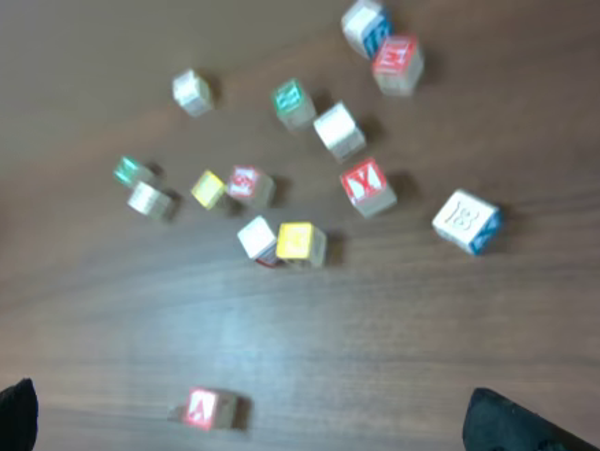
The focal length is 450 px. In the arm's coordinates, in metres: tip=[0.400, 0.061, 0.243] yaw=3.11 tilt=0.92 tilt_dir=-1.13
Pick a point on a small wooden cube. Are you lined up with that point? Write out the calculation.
Small wooden cube: at (466, 224)
Going straight down, the gripper lands at: (447, 411)
Error right in the picture: about 0.033 m
Error up in the picture: about 0.121 m
Picture right, in the arm's axes = (cos(yaw), sin(yaw)) = (cos(3.11), sin(3.11)) = (-1.000, 0.032)
Picture up, in the arm's axes = (-sin(yaw), cos(yaw)) = (-0.032, -1.000)
Move = error right * picture right + error up * picture up = 0.033 * (-1.000, 0.032) + 0.121 * (-0.032, -1.000) = (-0.037, -0.120) m
New position = tip + move = (0.400, 0.061) + (-0.037, -0.120) = (0.363, -0.059) m
Length of the move = sqrt((-0.037)^2 + (-0.120)^2) = 0.126 m
Lined up (within 0.02 m)? 0.126 >= 0.02, so no
